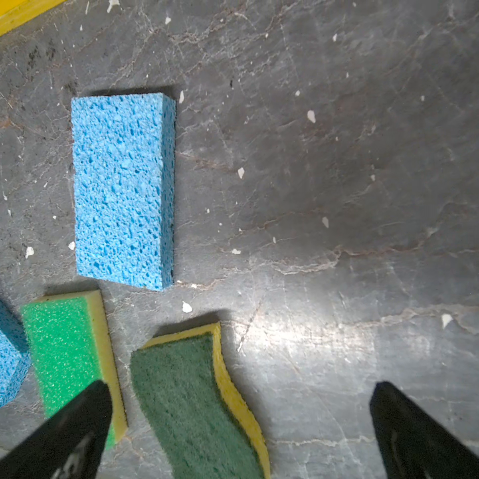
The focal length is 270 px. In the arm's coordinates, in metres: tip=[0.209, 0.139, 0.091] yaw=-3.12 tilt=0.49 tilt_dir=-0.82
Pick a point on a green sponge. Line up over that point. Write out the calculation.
Green sponge: at (63, 320)
Spot straight below the gripper: (282, 309)
Offset right in the image ~ -0.166 m
Offset up in the image ~ -0.019 m
Image right, in the arm's axes = (cos(yaw), sin(yaw)) = (cos(-3.12), sin(-3.12)) = (-1.000, -0.022)
Image up, in the arm's axes = (-sin(yaw), cos(yaw)) = (0.022, -1.000)
Move = offset right * image right + offset up * image up = -0.166 * (-1.000, -0.022) + (-0.019) * (0.022, -1.000) = (0.166, 0.023) m
Target = tip + move = (0.209, 0.139) + (0.166, 0.023) = (0.375, 0.162) m
Distance to move = sqrt(0.166**2 + 0.023**2) = 0.168 m
Lined up before moving (within 0.02 m)? 0.168 >= 0.02, so no
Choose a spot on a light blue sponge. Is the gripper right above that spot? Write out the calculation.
Light blue sponge: at (124, 125)
Spot straight below the gripper: (282, 309)
Offset right in the image ~ -0.103 m
Offset up in the image ~ 0.111 m
Image right, in the arm's axes = (cos(yaw), sin(yaw)) = (cos(-3.12), sin(-3.12)) = (-1.000, -0.022)
Image up, in the arm's axes = (-sin(yaw), cos(yaw)) = (0.022, -1.000)
Move = offset right * image right + offset up * image up = -0.103 * (-1.000, -0.022) + 0.111 * (0.022, -1.000) = (0.105, -0.109) m
Target = tip + move = (0.209, 0.139) + (0.105, -0.109) = (0.314, 0.030) m
Distance to move = sqrt(0.105**2 + (-0.109)**2) = 0.151 m
Lined up (within 0.02 m)? 0.151 >= 0.02, so no
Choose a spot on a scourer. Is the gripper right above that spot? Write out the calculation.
Scourer: at (201, 420)
Spot straight below the gripper: (282, 309)
Offset right in the image ~ -0.047 m
Offset up in the image ~ -0.067 m
Image right, in the arm's axes = (cos(yaw), sin(yaw)) = (cos(-3.12), sin(-3.12)) = (-1.000, -0.022)
Image up, in the arm's axes = (-sin(yaw), cos(yaw)) = (0.022, -1.000)
Move = offset right * image right + offset up * image up = -0.047 * (-1.000, -0.022) + (-0.067) * (0.022, -1.000) = (0.046, 0.068) m
Target = tip + move = (0.209, 0.139) + (0.046, 0.068) = (0.255, 0.207) m
Distance to move = sqrt(0.046**2 + 0.068**2) = 0.082 m
Lined up (within 0.02 m)? 0.082 >= 0.02, so no
